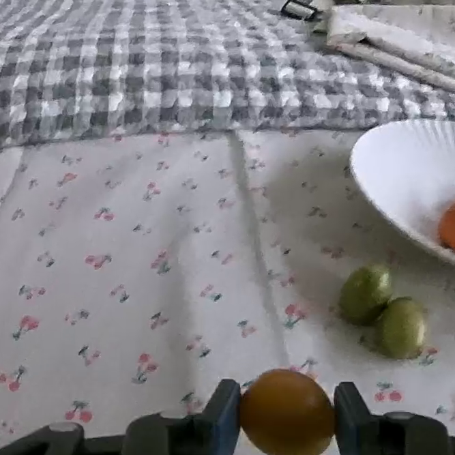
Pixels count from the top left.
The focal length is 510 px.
(1) Looking at the yellow-orange fruit located at (288,415), how wide is it?
Solution: 0.026 metres.
(2) Which is nearest the camera out of the table located at (22,257) and the yellow-orange fruit located at (288,415)?
Solution: The yellow-orange fruit.
(3) What's the spatial distance between the table located at (22,257) and the yellow-orange fruit located at (288,415)?
Solution: 0.243 metres.
